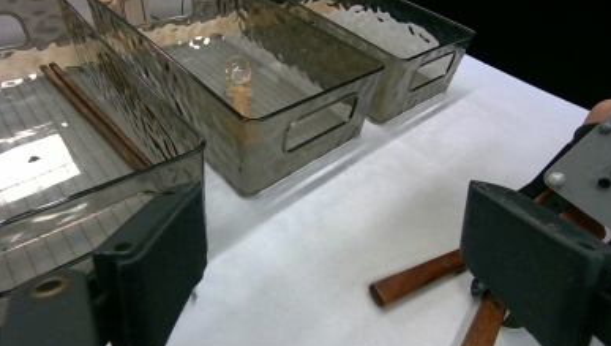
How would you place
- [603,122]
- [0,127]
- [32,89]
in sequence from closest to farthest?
[603,122] → [0,127] → [32,89]

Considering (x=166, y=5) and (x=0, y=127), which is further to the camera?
(x=166, y=5)

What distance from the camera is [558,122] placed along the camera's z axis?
16.94 inches

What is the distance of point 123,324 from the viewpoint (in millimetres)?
67

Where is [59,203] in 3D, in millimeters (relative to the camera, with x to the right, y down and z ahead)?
(-110, 13, 152)

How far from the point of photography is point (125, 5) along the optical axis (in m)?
0.36

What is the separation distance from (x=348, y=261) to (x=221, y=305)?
0.296ft

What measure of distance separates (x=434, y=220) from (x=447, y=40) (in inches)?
10.11

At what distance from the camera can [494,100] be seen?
450 millimetres

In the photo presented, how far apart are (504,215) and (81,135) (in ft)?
1.05

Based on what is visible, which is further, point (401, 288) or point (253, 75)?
point (253, 75)

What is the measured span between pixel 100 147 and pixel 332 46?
0.23 metres

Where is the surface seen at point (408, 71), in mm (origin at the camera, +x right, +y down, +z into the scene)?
(100, -98, 333)

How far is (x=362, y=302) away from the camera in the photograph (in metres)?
0.22

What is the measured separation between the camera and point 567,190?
140 mm

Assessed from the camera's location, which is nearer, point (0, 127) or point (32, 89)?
point (0, 127)

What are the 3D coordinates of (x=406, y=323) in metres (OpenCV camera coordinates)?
(0.064, 0.095, 0.216)

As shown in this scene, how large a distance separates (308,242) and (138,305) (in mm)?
189

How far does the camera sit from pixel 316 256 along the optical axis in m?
0.24

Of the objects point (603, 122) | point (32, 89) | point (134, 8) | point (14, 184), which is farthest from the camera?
point (134, 8)

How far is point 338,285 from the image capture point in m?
0.23

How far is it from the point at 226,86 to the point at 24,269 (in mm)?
243

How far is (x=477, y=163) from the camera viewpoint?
0.35 m
